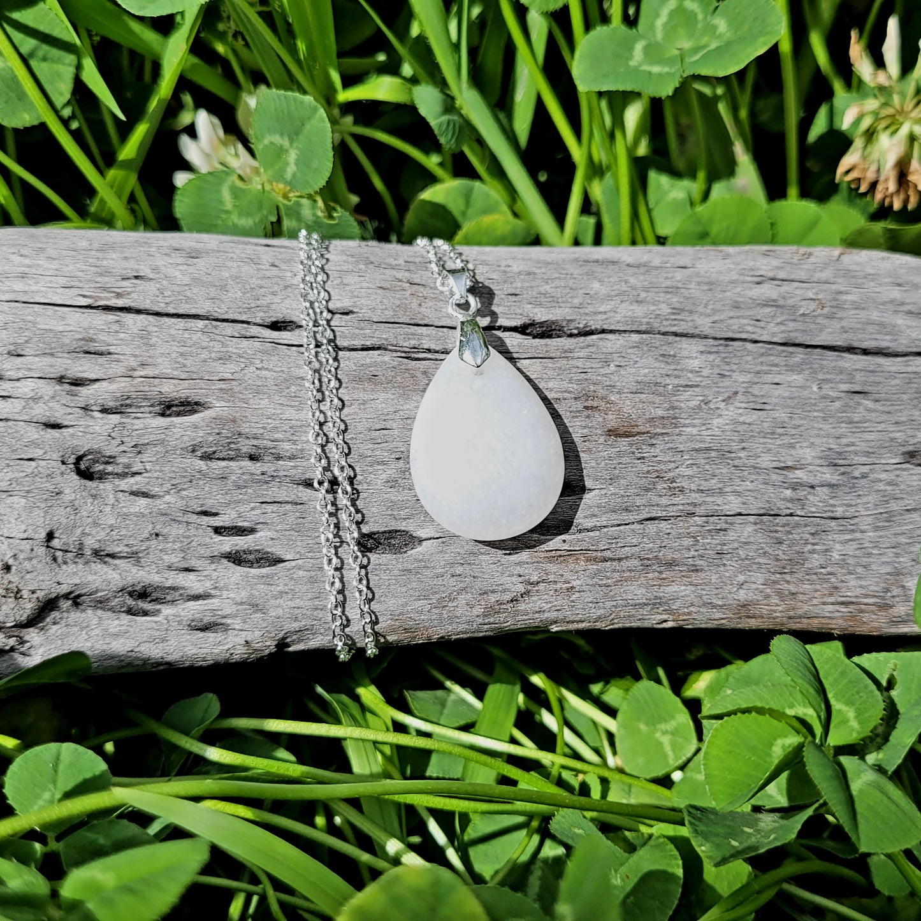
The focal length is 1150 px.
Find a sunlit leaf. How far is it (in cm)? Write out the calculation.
Pixel: (740, 832)
Endpoints: (691, 835), (801, 826)
Span in the image = √((801 − 691)² + (835 − 826)²) = 110 px
Physical span ≈ 1.8 cm
Depth = focal length × physical span ÷ span in the image = 1150 × 1.8 ÷ 110 = 18.8 cm
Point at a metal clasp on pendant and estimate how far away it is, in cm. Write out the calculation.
Pixel: (467, 322)
Endpoints: (456, 271), (477, 366)
Span in the image = √((477 − 456)² + (366 − 271)²) = 97 px
Physical span ≈ 1.9 cm
Depth = focal length × physical span ÷ span in the image = 1150 × 1.9 ÷ 97 = 22.5 cm
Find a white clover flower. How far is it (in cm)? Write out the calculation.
Pixel: (213, 151)
Endpoints: (179, 139), (261, 171)
Span in the image = √((261 − 179)² + (171 − 139)²) = 88 px
Physical span ≈ 2.1 cm
Depth = focal length × physical span ÷ span in the image = 1150 × 2.1 ÷ 88 = 27.4 cm
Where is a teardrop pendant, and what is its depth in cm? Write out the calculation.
Pixel: (485, 450)
Endpoints: (461, 338), (504, 539)
Span in the image = √((504 − 461)² + (539 − 338)²) = 206 px
Physical span ≈ 3.9 cm
Depth = focal length × physical span ÷ span in the image = 1150 × 3.9 ÷ 206 = 21.8 cm
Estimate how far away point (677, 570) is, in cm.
23.2
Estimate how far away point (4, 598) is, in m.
0.21
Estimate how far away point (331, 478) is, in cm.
22.3
